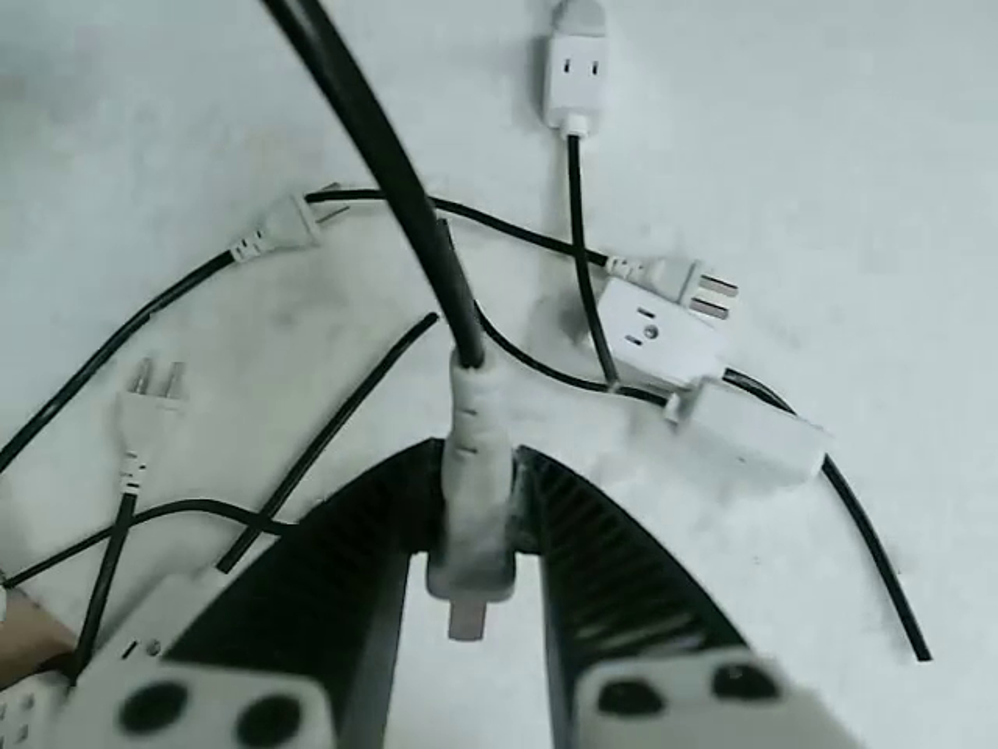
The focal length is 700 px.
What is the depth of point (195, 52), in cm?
31.7
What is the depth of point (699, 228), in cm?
29.7
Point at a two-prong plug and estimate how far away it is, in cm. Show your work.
Pixel: (147, 417)
Opposite edges: (119, 426), (175, 426)
Size in the image = 175 - 119 = 56 px
Actual size: about 2.1 cm
Distance from the camera = focal length * actual size / size in the image = 700 * 2.1 / 56 = 26.2 cm
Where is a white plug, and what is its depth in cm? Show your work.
Pixel: (577, 46)
Opposite edges: (546, 65), (605, 70)
Size in the image = sqrt((605 - 546)^2 + (70 - 65)^2) = 59 px
Actual size: about 2.5 cm
Distance from the camera = focal length * actual size / size in the image = 700 * 2.5 / 59 = 29.7 cm
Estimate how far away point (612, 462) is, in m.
0.276
